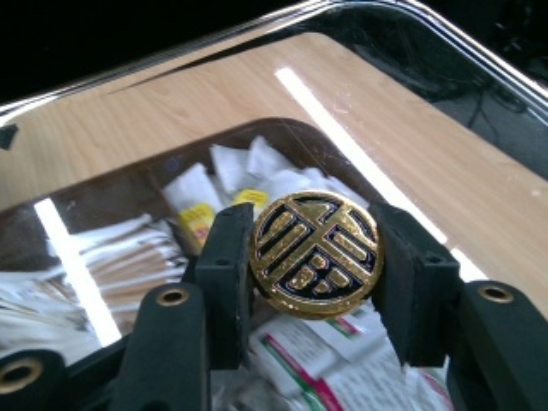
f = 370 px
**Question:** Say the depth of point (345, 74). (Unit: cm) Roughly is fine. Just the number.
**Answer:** 46

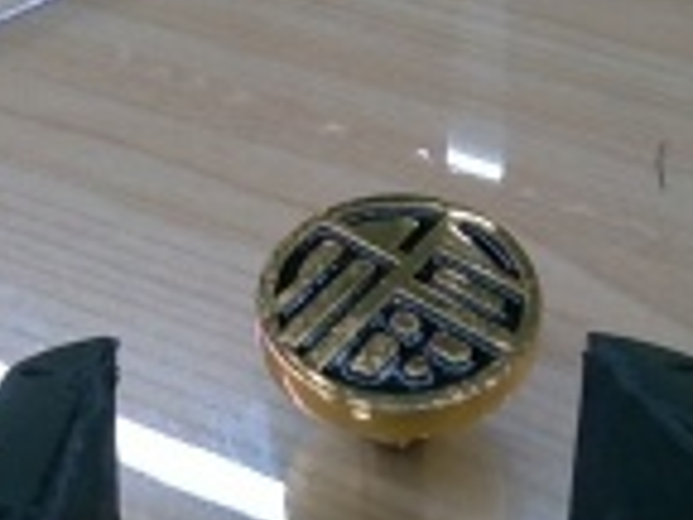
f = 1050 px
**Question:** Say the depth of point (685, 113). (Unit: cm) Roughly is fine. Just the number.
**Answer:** 18

